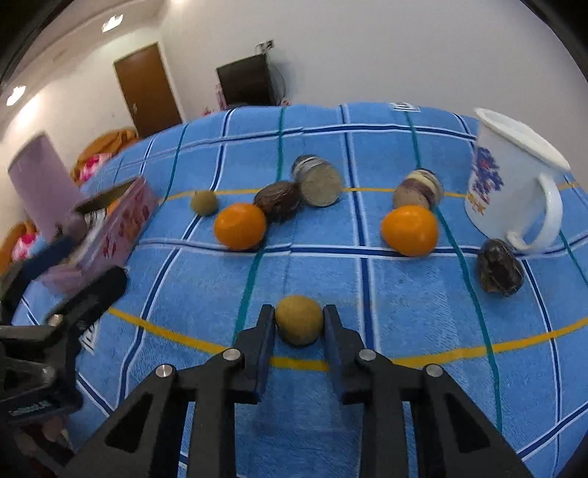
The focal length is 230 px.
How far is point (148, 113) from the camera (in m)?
2.773
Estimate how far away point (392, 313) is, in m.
0.121
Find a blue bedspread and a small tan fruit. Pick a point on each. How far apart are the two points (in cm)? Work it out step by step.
Blue bedspread: pixel (404, 294), depth ≈ 12.7 cm
Small tan fruit: pixel (298, 324), depth ≈ 10.8 cm
Offset in the image plane ≈ 6.6 cm
Depth offset = 12.7 - 10.8 = 1.9 cm
Distance = √(offset in the image plane² + depth offset²) = √(6.6² + 1.9²) = 6.9 cm
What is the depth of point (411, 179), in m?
0.156
